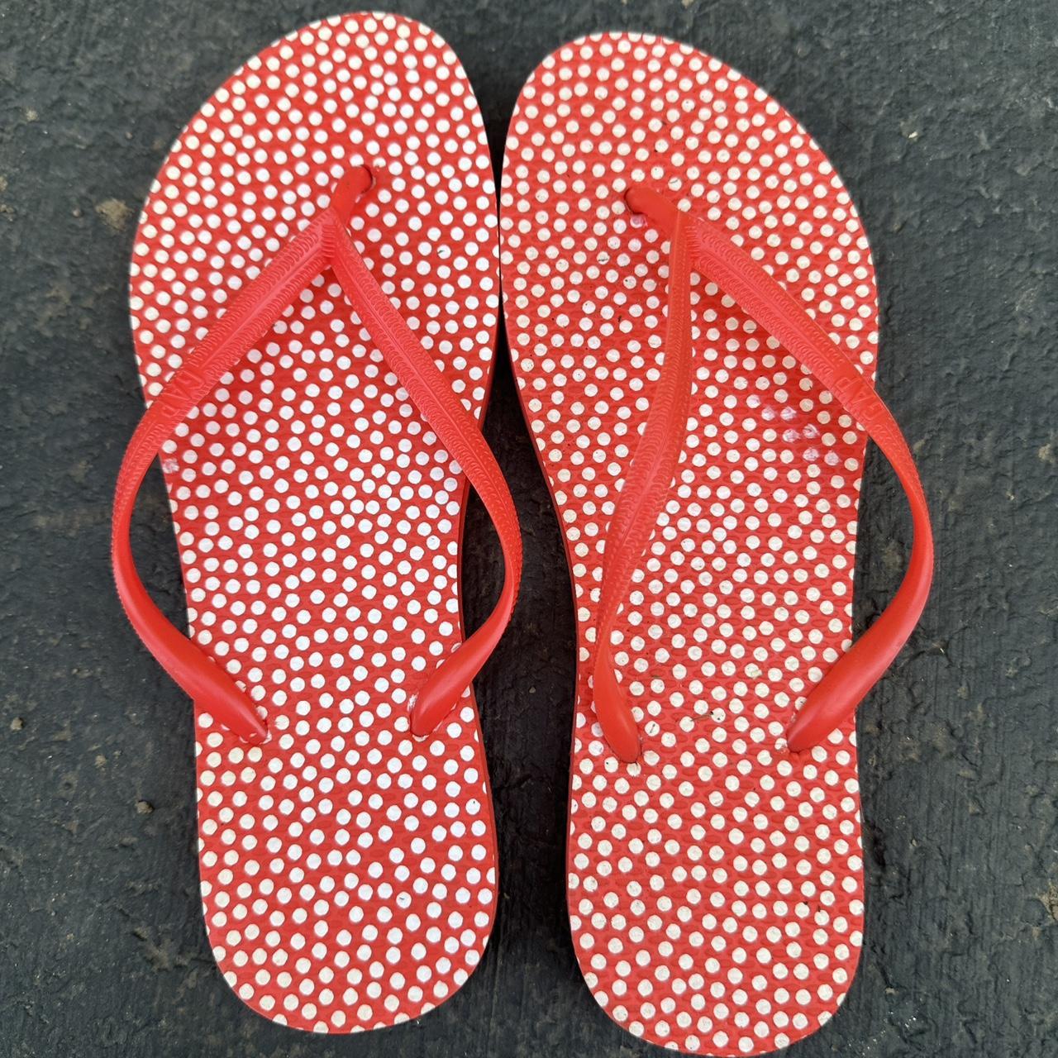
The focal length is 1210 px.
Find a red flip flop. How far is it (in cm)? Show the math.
Position in the image: (328, 510)
Opposite edges: (313, 29), (343, 1028)
Size in pixels = √((343 − 313)² + (1028 − 29)²) = 999 px
True size ≈ 26.4 cm
Distance from the camera = focal length × true size ÷ size in pixels = 1210 × 26.4 ÷ 999 = 32.0 cm
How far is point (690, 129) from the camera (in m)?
0.337
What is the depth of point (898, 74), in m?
0.367
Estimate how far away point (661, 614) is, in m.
0.320
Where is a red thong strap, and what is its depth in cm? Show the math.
Position in the image: (424, 396)
Opposite edges: (259, 739), (344, 176)
Size in pixels = √((344 − 259)² + (739 − 176)²) = 569 px
True size ≈ 14.3 cm
Distance from the camera = focal length × true size ÷ size in pixels = 1210 × 14.3 ÷ 569 = 30.4 cm
